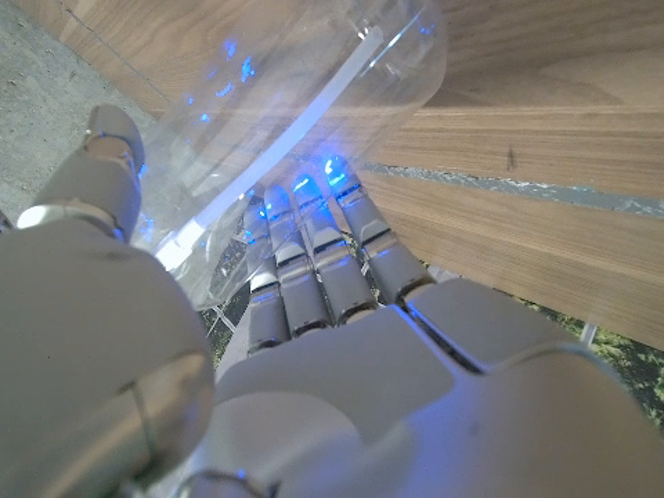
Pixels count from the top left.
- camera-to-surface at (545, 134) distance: 0.195 m
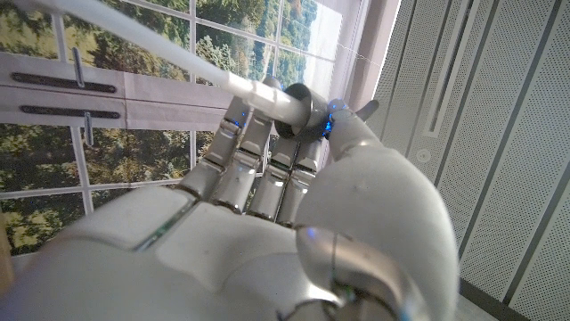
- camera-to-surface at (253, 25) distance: 0.463 m
